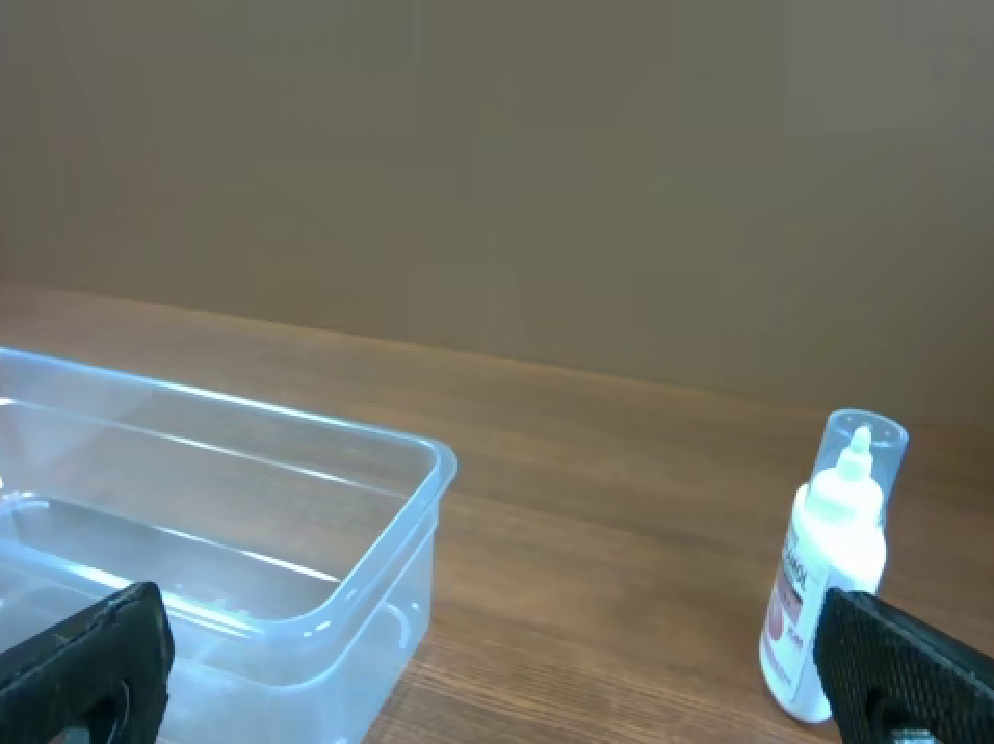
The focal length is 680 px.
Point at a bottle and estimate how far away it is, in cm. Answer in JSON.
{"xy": [834, 553], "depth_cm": 26.6}
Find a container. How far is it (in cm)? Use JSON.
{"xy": [71, 479], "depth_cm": 40.4}
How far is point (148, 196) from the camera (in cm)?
71.9
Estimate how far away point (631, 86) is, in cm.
54.0
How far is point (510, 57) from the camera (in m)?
0.558
